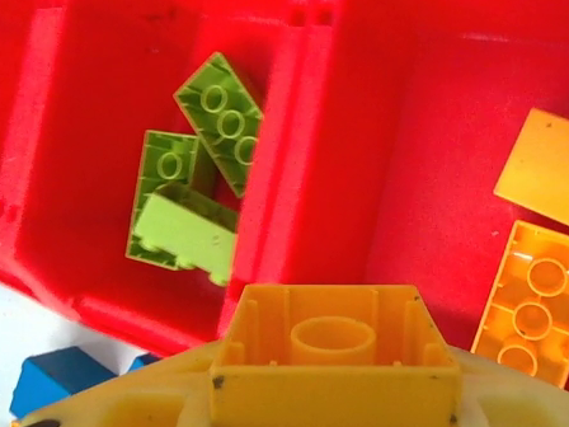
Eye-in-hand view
nearer of pixel (459, 311) and pixel (297, 261): pixel (297, 261)
range delta pixel (4, 20) minus pixel (278, 264): 0.15m
pixel (41, 126) compared to pixel (544, 28), nearer: pixel (544, 28)
pixel (390, 230) distance from lens: 0.21m
distance pixel (297, 261) to pixel (41, 126): 0.13m
distance pixel (390, 230) to pixel (459, 311): 0.04m
